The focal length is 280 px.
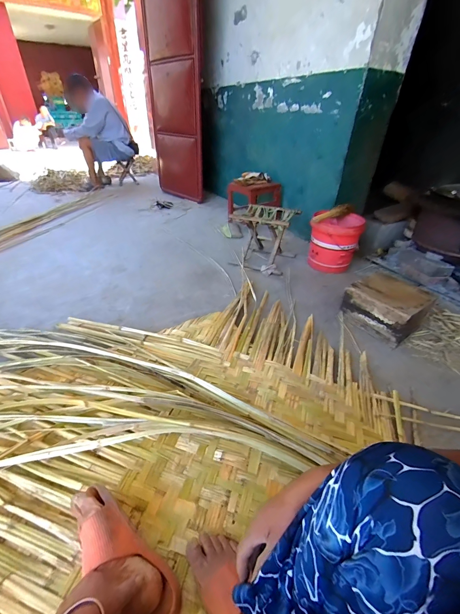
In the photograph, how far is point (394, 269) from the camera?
169.4cm

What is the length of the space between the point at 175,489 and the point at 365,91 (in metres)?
1.891

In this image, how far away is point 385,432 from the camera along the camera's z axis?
750mm

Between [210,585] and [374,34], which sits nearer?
[210,585]

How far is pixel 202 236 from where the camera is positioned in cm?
206.0

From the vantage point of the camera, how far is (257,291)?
1388mm

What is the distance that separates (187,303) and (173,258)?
1.734ft

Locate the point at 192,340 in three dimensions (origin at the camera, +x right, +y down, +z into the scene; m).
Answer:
(-0.132, 0.120, 1.000)

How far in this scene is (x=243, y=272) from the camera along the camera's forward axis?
150.6 cm

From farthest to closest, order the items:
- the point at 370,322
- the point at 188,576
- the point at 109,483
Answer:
1. the point at 370,322
2. the point at 109,483
3. the point at 188,576

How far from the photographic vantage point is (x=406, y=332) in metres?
1.022

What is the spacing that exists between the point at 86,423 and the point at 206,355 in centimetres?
38.7

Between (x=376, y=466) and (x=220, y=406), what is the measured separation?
1.807 feet

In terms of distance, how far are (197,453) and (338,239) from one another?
1.201 metres

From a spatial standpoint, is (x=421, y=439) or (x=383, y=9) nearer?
(x=421, y=439)

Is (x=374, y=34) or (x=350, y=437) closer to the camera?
(x=350, y=437)

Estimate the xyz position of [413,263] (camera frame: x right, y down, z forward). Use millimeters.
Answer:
(1032, -243, 1587)

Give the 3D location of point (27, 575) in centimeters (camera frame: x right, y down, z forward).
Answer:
(-36.4, 48.2, 50.8)

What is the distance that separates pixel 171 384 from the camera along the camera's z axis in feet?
2.752

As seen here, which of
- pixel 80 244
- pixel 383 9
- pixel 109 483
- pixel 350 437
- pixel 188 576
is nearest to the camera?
pixel 188 576

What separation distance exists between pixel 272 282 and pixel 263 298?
18.7cm

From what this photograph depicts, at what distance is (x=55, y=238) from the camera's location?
2006mm

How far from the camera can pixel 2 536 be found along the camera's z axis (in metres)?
0.548
